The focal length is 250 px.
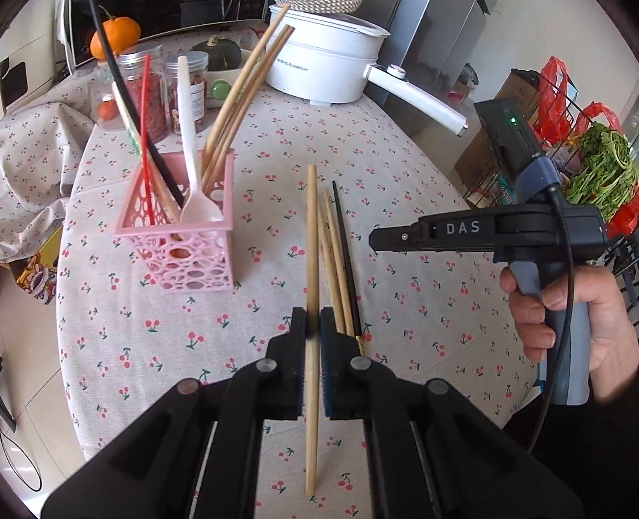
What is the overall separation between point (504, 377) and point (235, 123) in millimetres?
393

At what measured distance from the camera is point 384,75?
355 millimetres

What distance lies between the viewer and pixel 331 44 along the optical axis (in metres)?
0.299

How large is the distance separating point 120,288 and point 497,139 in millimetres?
325

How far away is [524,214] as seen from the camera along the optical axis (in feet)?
0.313

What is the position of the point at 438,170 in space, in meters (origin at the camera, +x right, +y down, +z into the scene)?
(0.223, -0.163, 0.413)

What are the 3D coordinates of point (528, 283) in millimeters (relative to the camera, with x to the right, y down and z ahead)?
(130, 16, 118)

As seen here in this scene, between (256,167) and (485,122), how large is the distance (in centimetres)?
26.5

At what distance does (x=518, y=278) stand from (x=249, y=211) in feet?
0.844

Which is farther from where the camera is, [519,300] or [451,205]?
[451,205]

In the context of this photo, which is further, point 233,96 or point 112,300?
point 112,300

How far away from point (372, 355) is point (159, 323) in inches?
7.70

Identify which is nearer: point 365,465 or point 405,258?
point 365,465

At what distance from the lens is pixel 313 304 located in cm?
12.7

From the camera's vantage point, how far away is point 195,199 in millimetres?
162

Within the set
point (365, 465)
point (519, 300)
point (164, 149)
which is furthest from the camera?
point (164, 149)

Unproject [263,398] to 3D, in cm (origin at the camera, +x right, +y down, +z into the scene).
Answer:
(-1.7, 4.3, 6.8)

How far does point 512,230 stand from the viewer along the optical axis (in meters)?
0.102

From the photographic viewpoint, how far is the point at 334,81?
370 millimetres

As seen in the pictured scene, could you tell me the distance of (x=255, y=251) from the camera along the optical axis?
0.246 m

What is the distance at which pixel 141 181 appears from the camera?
143 millimetres

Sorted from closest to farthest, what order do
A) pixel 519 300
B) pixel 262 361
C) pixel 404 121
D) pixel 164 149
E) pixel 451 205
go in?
pixel 262 361 < pixel 519 300 < pixel 164 149 < pixel 451 205 < pixel 404 121

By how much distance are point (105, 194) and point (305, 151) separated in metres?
0.283
